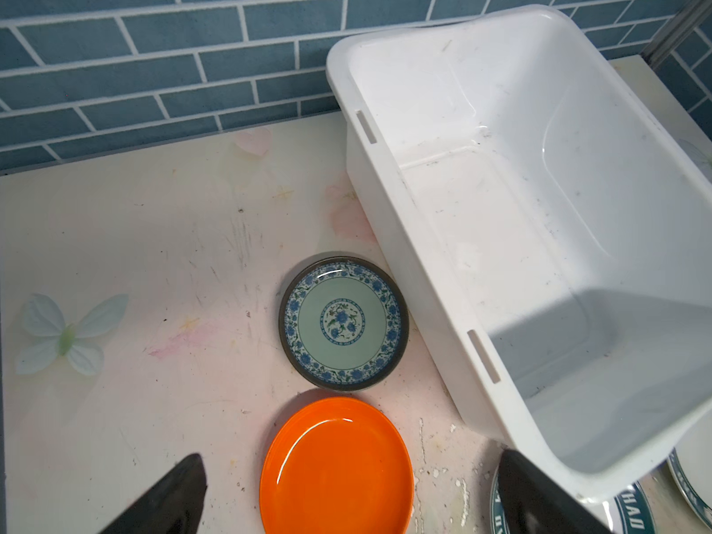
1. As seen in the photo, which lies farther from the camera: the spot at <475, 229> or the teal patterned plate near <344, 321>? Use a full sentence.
Given the spot at <475, 229> and the teal patterned plate near <344, 321>, the farther one from the lens is the spot at <475, 229>.
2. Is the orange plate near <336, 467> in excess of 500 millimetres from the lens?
Nope.
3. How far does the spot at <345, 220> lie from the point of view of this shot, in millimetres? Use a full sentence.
From where the picture was taken, the spot at <345, 220> is about 415 millimetres away.
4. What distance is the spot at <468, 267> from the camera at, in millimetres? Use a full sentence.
The spot at <468, 267> sits 403 millimetres from the camera.
